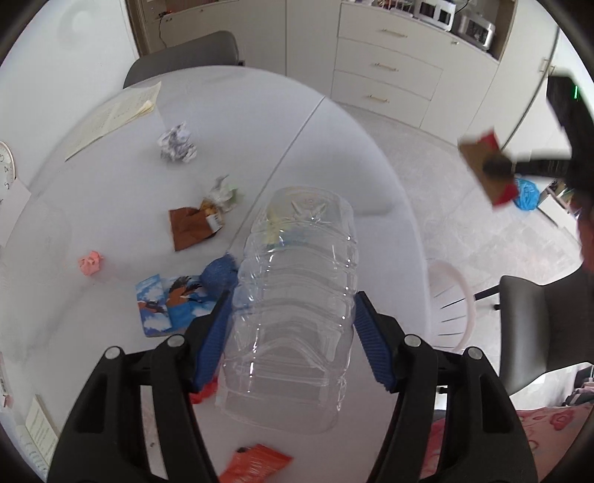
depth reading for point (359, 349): 19.7 centimeters.
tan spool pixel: No tan spool visible.
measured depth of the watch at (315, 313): Not in this picture.
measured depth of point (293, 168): 29.8 centimeters.
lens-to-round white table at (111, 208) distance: 26.9 centimeters.
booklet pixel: (115, 117)
